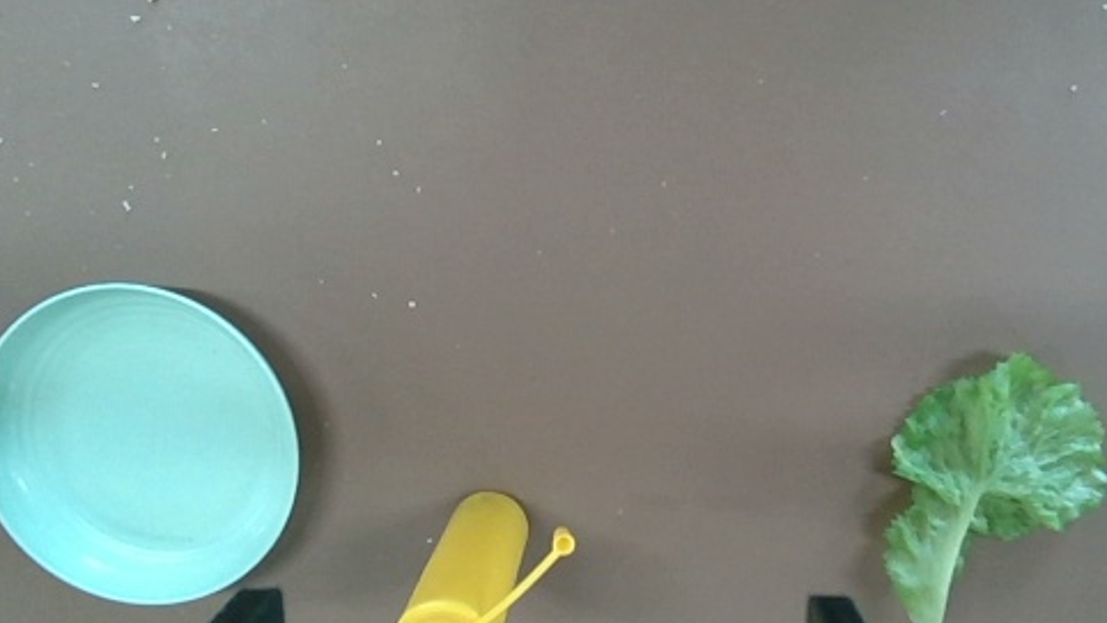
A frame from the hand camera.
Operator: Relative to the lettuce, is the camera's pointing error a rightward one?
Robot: No
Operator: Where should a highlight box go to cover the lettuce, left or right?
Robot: Right
